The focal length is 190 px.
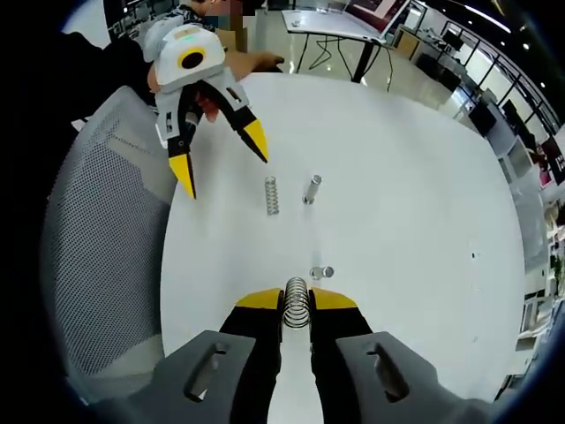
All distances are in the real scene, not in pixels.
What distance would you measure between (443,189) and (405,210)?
0.484 feet

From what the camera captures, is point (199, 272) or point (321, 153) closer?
point (199, 272)

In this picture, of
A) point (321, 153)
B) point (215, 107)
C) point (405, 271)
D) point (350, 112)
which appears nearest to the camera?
point (215, 107)

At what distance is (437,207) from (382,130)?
0.648 ft

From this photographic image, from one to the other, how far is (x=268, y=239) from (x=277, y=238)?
12 mm

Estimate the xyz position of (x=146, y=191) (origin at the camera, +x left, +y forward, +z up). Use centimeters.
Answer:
(22.3, 22.7, 2.8)

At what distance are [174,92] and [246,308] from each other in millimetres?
216

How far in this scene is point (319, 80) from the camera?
1.306 feet

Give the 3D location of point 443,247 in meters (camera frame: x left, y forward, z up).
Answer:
(-0.280, 0.250, -0.071)

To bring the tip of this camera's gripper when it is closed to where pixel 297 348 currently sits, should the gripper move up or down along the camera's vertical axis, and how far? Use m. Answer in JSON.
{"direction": "down", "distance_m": 0.111}

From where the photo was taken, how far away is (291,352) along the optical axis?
181mm

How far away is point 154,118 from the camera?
219 mm

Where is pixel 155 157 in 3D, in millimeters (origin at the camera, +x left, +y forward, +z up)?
(222, 244, 85)

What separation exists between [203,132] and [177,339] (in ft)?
1.136

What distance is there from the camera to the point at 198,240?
0.229 m

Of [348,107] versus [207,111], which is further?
[348,107]

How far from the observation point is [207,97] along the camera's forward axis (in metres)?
0.184

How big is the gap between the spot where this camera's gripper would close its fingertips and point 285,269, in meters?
0.099

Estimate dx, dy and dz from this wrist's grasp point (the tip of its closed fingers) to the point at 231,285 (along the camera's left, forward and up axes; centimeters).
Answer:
(7.6, 8.5, -3.3)

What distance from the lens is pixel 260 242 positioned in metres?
0.235

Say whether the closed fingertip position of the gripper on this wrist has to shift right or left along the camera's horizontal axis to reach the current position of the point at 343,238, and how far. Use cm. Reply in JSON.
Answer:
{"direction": "right", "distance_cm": 7.0}

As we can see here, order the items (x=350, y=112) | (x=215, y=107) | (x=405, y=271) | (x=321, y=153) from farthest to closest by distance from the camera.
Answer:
1. (x=350, y=112)
2. (x=321, y=153)
3. (x=405, y=271)
4. (x=215, y=107)

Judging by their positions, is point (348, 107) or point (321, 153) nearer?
point (321, 153)

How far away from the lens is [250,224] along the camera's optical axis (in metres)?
0.243

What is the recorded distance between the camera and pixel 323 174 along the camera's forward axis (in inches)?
11.12

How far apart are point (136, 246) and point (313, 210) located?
10.54 inches

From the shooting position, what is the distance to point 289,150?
29.5 centimetres
